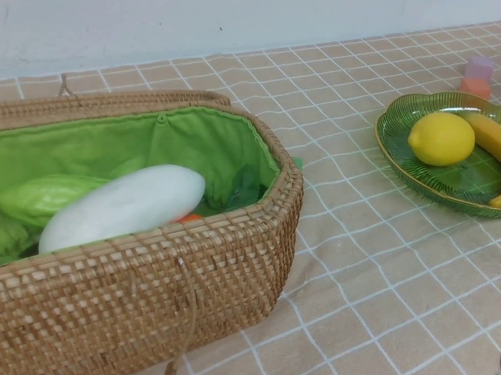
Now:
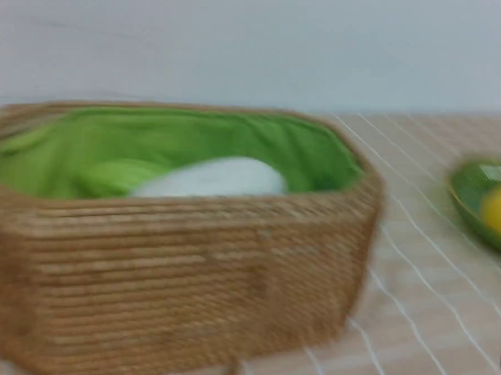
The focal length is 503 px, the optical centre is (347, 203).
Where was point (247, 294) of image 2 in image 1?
[176, 308]
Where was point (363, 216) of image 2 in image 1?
[280, 221]
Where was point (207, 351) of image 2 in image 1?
[150, 355]
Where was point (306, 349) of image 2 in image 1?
[241, 331]
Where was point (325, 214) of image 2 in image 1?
[239, 230]
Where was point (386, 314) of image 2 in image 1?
[317, 282]
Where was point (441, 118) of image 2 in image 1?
[374, 40]
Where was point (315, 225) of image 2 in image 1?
[230, 242]
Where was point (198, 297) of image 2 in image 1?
[130, 320]
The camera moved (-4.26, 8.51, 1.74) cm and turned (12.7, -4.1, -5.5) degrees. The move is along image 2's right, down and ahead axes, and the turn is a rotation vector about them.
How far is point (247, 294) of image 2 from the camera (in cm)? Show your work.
Match in image 1: (176, 308)
Lens distortion: small
Without the rotation = (176, 308) rotated by (-12.7, 4.1, 5.5) degrees = (190, 411)
Parallax in y = 411 − 294 = 117 px
Pixels from centre = 411 − 203 = 208 px
Depth = (focal length × move down − pixels from centre × move ahead) ÷ parallax = (503 × 8.51 − 208 × 1.74) ÷ 117 = (4280.53 − 361.92) ÷ 117 = 3918.61 ÷ 117 = 33.5 cm
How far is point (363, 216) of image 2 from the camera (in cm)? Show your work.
Match in image 1: (280, 221)
Lens distortion: small
Without the rotation = (280, 221) rotated by (-12.7, 4.1, 5.5) degrees = (308, 330)
Parallax in y = 330 − 216 = 114 px
Pixels from centre = 330 − 203 = 127 px
Depth = (focal length × move down − pixels from centre × move ahead) ÷ parallax = (503 × 8.51 − 127 × 1.74) ÷ 114 = (4280.53 − 220.98) ÷ 114 = 4059.55 ÷ 114 = 35.6 cm
